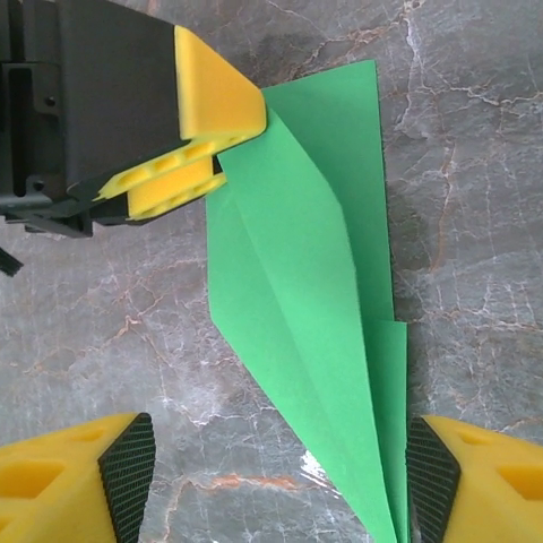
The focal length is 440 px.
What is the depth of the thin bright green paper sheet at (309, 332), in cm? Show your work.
Physical size ≈ 15.9 cm
Edges: (280, 85), (326, 471)
Size in pixels = √((326 − 280)² + (471 − 85)²) = 389 px
Depth = focal length × physical size ÷ size in pixels = 440 × 15.9 ÷ 389 = 18.0 cm
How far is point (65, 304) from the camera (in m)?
0.306
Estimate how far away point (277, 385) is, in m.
0.188
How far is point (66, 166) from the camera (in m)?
0.128
